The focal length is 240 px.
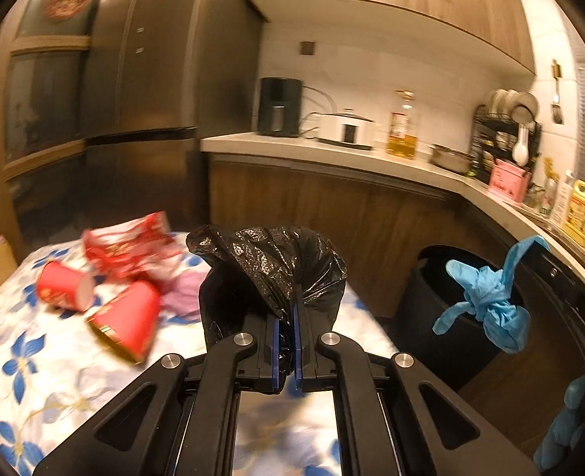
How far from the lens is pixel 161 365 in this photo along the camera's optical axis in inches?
2.31

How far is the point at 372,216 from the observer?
32.84 inches

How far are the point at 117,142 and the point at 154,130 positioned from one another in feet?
0.800

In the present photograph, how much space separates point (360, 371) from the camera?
0.060 metres

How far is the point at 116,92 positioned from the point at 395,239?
129.3 centimetres

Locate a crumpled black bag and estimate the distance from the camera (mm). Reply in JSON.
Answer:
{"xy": [272, 269], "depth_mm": 103}

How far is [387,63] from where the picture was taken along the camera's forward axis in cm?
98.2

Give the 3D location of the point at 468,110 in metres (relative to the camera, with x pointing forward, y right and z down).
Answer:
(0.971, 1.068, -0.762)

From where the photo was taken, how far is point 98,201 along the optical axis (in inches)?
35.21

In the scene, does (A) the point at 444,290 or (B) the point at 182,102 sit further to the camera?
(B) the point at 182,102

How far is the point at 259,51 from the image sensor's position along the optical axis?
1.042m

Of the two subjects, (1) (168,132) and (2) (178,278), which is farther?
(1) (168,132)

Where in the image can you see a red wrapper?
(130,242)

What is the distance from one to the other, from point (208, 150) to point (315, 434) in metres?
0.896

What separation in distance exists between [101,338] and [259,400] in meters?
0.203

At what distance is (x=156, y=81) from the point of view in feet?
1.975

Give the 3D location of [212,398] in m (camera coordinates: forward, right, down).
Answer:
(0.049, -0.020, 0.042)

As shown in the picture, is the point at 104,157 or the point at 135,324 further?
the point at 104,157

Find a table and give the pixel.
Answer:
(58, 372)

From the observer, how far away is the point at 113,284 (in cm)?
28.6
